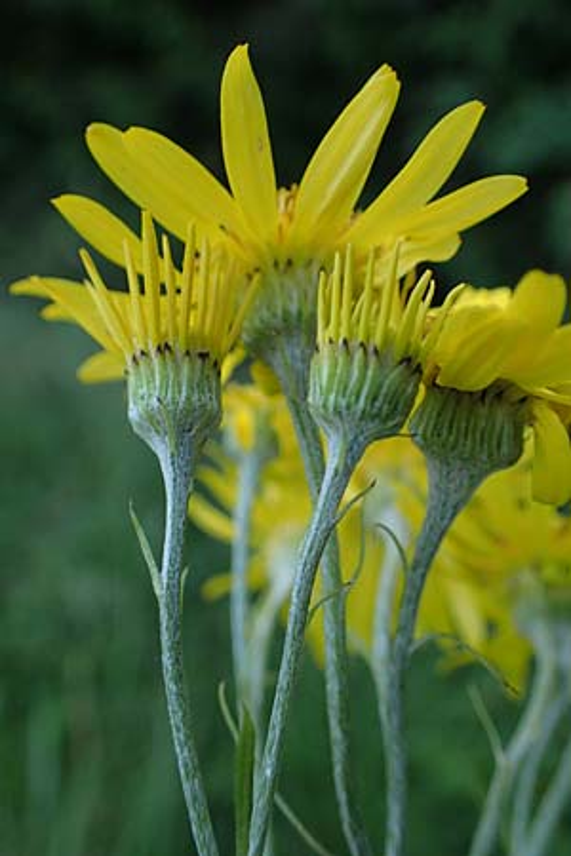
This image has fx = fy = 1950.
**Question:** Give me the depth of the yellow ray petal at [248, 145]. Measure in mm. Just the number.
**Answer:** 139

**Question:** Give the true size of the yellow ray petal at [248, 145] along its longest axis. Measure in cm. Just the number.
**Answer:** 1.4

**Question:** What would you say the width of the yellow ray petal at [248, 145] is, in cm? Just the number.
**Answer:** 0.3

